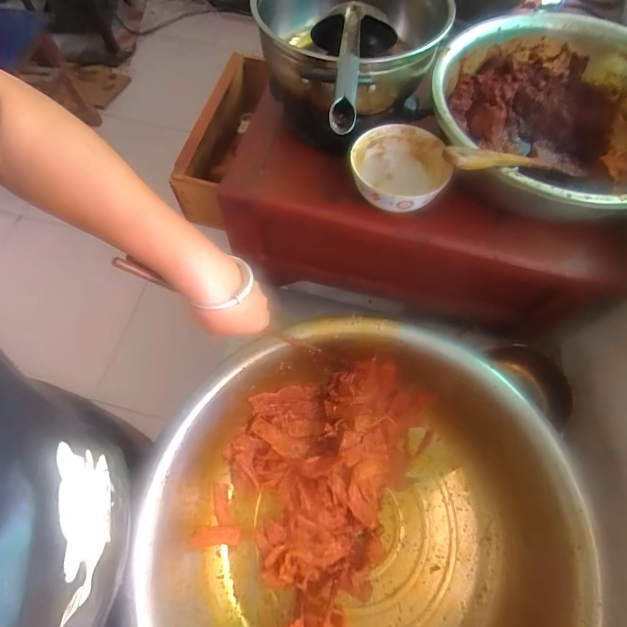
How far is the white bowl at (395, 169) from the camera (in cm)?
54.8
